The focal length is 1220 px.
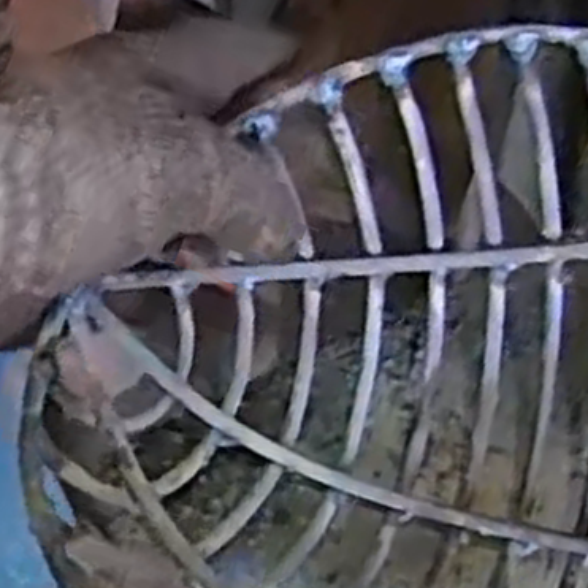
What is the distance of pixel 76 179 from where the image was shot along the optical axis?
0.315 metres

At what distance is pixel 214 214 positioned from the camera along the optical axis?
1.122 feet

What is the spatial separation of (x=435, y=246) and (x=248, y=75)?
8.3cm

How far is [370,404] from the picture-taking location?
418 millimetres

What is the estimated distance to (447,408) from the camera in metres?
0.421

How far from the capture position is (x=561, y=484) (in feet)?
1.331

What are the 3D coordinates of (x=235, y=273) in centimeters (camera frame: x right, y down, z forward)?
(-1.9, -0.6, 39.1)

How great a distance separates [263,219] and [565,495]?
141 mm

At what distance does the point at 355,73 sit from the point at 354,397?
4.19 inches

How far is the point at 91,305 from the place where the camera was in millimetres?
355

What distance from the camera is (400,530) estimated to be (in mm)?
383

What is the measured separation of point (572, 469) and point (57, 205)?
0.199 meters

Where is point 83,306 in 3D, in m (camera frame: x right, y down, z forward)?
(-0.060, 0.004, 0.352)

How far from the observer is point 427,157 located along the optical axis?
15.88 inches

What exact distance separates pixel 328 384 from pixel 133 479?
9.7 cm

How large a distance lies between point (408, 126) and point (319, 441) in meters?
0.108

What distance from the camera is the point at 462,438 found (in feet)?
1.360

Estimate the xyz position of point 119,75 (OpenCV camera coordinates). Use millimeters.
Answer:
(-47, -59, 335)
